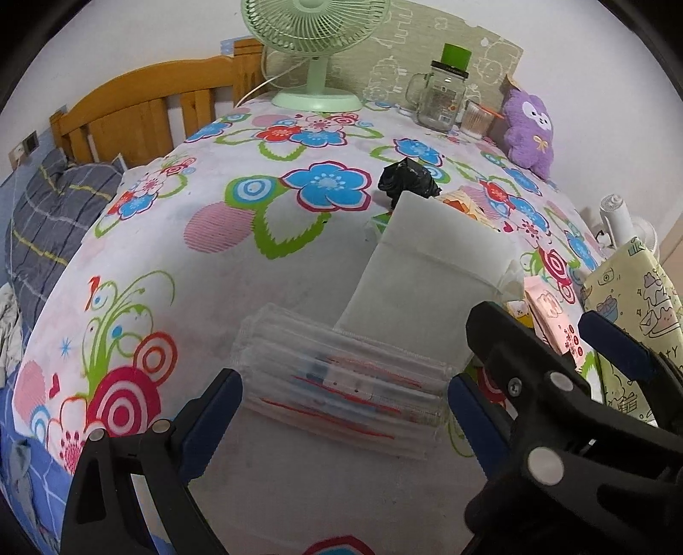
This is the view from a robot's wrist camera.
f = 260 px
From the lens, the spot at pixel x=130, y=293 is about 13.1 centimetres away.
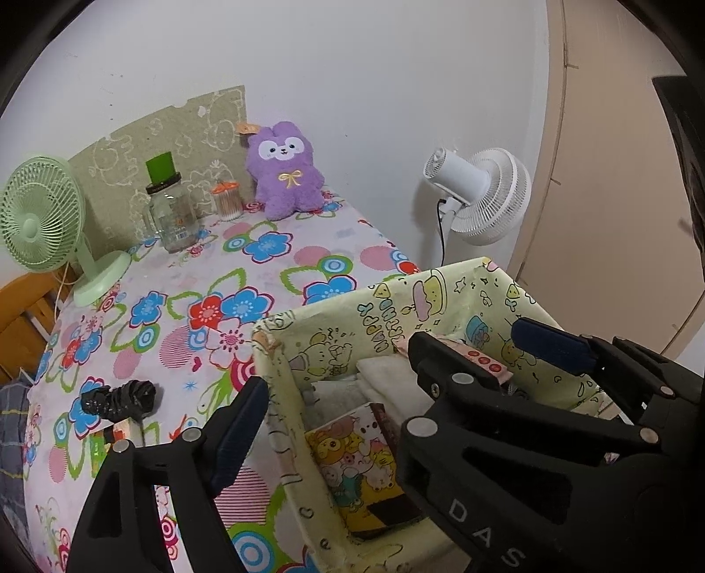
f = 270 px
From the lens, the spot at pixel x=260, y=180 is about 45.2 centimetres away.
